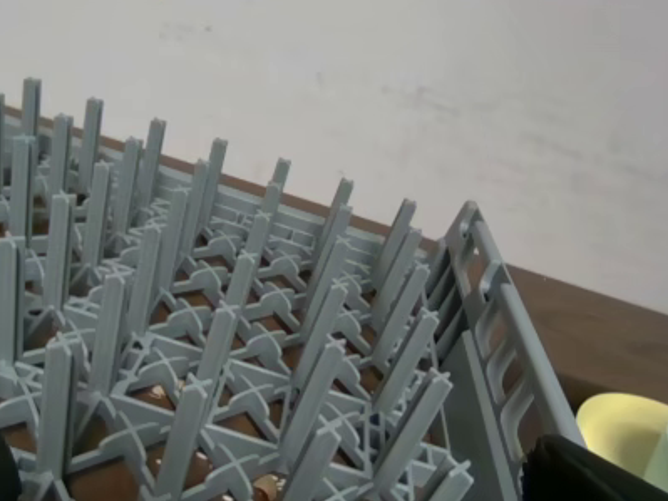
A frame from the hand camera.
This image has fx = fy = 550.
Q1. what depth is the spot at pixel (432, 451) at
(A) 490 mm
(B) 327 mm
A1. (B)

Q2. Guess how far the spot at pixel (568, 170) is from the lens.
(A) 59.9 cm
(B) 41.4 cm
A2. (A)

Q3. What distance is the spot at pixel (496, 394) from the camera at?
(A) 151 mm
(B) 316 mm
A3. (B)

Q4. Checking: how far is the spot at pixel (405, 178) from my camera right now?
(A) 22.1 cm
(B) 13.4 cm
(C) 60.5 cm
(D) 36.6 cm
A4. (C)

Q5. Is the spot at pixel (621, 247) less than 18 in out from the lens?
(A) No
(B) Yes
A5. (A)

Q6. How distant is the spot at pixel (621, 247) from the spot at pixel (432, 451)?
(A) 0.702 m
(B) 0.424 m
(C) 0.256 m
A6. (B)

